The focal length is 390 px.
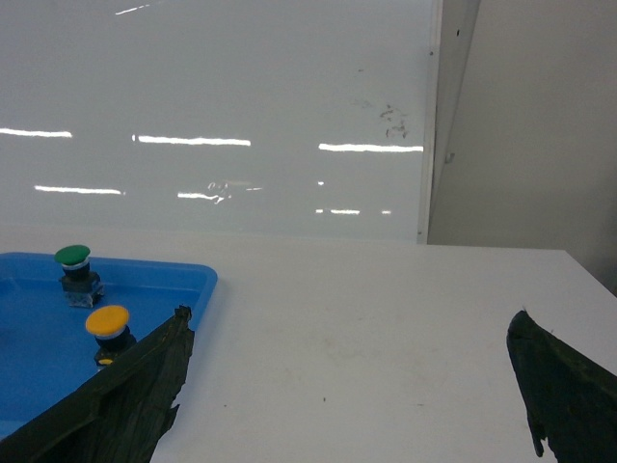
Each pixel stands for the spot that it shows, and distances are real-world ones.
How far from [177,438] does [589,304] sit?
1.881 feet

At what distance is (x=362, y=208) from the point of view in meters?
0.689

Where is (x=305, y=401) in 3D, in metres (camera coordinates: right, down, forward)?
(-0.010, 0.168, 0.395)

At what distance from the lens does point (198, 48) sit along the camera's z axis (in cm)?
64.2

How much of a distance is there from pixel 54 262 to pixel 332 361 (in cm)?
39.8

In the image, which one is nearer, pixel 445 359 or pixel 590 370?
pixel 590 370

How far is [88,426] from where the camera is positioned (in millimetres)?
65

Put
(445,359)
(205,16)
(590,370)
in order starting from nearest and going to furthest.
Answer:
(590,370) → (445,359) → (205,16)

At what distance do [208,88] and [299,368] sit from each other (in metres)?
0.488

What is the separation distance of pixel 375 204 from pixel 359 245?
0.271ft

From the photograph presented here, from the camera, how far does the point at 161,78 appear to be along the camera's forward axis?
2.133 ft

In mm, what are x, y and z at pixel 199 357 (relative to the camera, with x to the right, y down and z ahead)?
(-130, 134, 433)

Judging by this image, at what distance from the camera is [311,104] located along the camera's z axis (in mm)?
663

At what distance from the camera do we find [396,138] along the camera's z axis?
2.218 ft

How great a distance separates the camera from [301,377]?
0.420m

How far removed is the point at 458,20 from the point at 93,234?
27.99 inches

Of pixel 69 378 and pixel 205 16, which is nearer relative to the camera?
pixel 69 378

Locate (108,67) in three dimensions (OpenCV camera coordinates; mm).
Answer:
(-347, -290, 646)

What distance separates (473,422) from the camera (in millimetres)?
383

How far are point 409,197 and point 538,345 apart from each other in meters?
0.621

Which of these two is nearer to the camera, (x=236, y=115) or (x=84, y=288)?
(x=84, y=288)

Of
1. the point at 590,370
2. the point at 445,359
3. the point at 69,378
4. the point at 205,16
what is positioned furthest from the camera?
the point at 205,16

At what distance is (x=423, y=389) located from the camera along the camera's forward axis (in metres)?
0.415
